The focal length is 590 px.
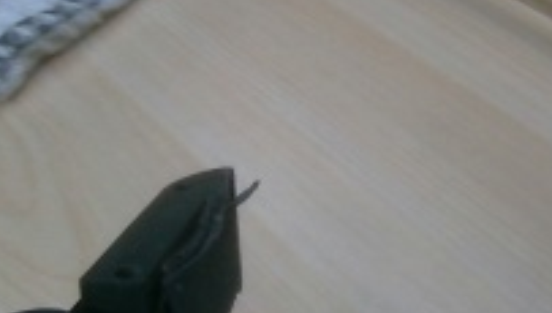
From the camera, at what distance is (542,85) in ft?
0.616

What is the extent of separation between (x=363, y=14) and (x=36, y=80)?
0.118m

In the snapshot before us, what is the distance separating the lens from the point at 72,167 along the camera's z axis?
0.646ft

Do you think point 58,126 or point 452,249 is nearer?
point 452,249

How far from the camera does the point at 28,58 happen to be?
0.223 meters

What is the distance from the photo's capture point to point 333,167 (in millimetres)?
182

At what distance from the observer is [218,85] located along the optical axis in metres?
0.208

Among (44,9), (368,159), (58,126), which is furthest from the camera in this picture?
(44,9)

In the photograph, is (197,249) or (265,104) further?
(265,104)

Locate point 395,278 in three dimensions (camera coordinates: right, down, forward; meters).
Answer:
(0.033, 0.033, 0.157)

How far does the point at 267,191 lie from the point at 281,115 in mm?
30

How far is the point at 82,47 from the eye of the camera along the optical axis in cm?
22.9

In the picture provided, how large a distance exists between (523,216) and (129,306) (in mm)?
127

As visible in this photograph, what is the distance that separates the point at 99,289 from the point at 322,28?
165mm

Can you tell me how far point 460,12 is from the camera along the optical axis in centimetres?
21.4

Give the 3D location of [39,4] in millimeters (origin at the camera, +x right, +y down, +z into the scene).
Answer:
(-88, -58, 241)

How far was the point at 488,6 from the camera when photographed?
0.213m

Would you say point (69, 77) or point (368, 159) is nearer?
point (368, 159)

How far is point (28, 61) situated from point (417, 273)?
6.09 inches

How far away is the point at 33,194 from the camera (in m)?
0.192

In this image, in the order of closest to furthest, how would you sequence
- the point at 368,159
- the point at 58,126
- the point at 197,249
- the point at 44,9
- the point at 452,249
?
the point at 197,249 → the point at 452,249 → the point at 368,159 → the point at 58,126 → the point at 44,9

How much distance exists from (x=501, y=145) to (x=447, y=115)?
20 millimetres

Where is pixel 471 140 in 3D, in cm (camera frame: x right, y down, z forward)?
(6.2, -0.5, 17.9)
